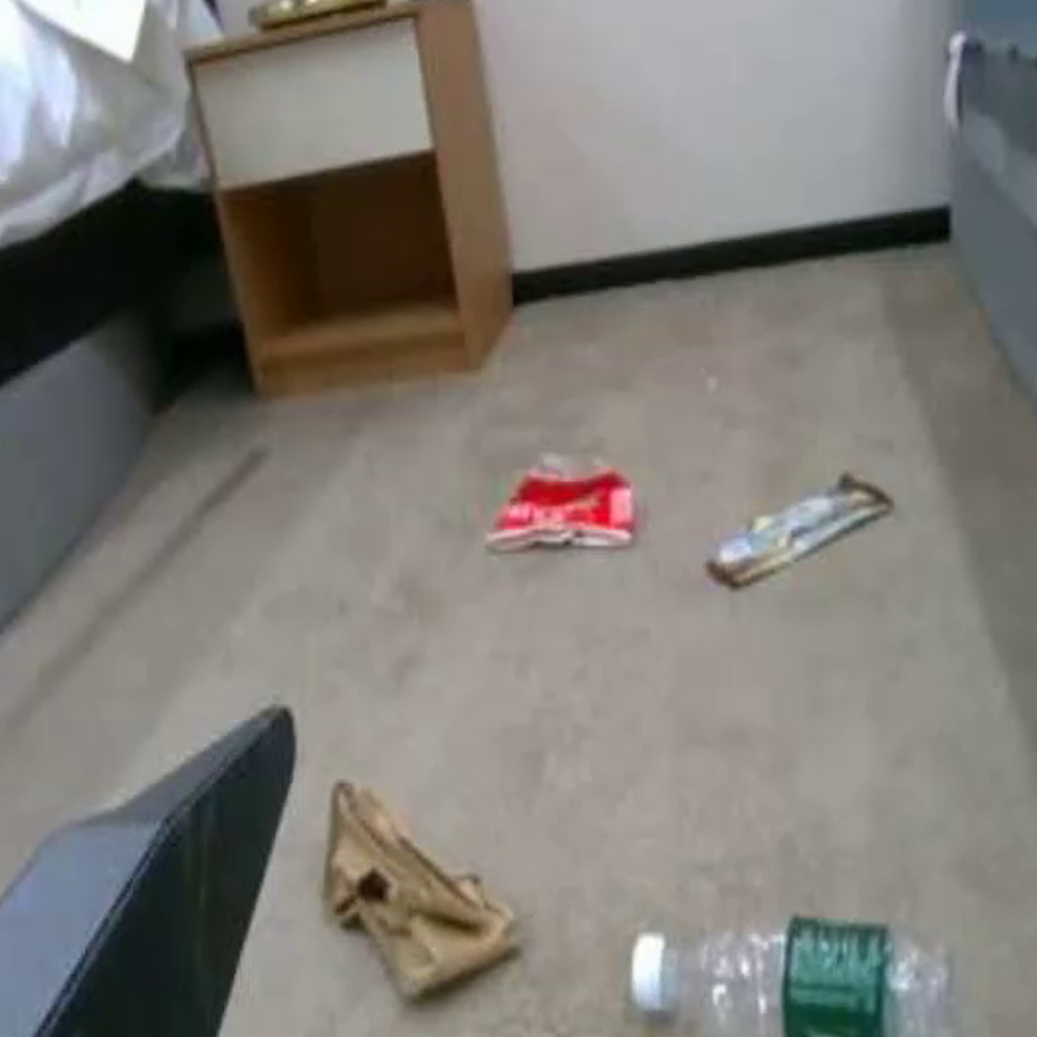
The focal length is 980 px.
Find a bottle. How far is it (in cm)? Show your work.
Position in the image: (843, 998)
Endpoints: (631, 979), (951, 1011)
Span in the image = sqrt((951 - 631)**2 + (1011 - 979)**2) = 322 px
Real span ~ 17.5 cm
Depth = focal length * real span / span in the image = 980 * 17.5 / 322 = 53.3 cm
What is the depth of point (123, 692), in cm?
99.7
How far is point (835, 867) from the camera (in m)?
0.658
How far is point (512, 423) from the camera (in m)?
1.413
